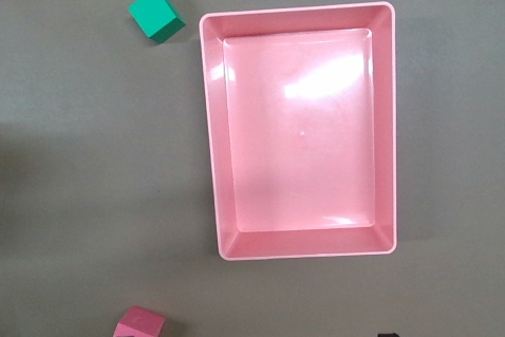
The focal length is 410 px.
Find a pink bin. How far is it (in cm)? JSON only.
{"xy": [299, 79], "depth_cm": 61.3}
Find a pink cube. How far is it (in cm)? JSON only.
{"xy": [142, 324], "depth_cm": 66.3}
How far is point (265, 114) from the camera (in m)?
0.63
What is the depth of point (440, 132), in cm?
61.9
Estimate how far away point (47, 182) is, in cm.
65.7
